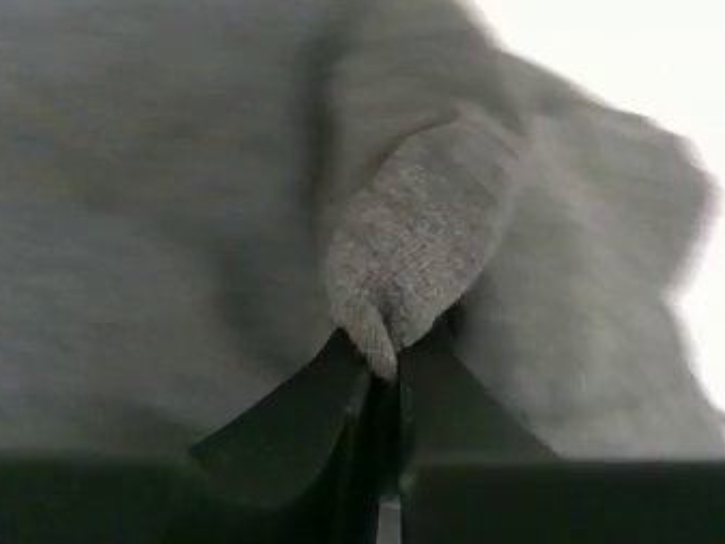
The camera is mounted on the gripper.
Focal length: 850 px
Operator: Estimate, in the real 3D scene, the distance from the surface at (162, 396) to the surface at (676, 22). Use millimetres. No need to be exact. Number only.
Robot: 159
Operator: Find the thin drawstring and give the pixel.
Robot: Can't see any thin drawstring
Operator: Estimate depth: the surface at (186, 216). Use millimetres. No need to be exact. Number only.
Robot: 178
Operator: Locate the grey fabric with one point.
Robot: (411, 235)
